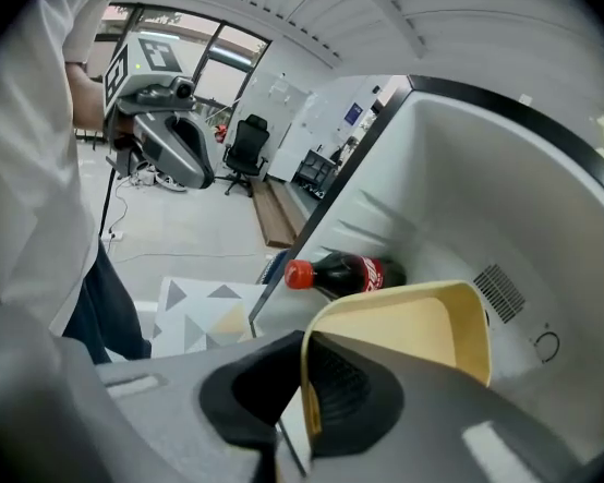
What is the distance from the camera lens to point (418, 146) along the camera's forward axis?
0.446ft

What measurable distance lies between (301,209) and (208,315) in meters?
2.447

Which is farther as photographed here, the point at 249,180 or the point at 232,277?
the point at 249,180

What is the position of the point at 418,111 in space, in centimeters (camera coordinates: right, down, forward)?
(10.5, -12.1, 11.0)

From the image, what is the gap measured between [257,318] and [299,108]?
131.81 inches

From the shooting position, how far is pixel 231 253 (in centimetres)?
154.0

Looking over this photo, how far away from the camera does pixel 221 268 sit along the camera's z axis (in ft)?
4.479

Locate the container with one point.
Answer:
(409, 318)

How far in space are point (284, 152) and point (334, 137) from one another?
1.287 meters

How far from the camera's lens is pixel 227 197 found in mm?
2208

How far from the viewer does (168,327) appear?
254 millimetres

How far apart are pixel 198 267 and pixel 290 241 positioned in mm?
1077

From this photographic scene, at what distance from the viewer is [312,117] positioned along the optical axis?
9.150ft

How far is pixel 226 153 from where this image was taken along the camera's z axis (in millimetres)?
2412

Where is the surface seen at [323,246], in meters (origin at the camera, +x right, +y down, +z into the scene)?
(0.026, 0.007, 0.200)

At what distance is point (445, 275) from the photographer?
0.217m

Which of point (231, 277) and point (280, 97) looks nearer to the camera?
point (231, 277)
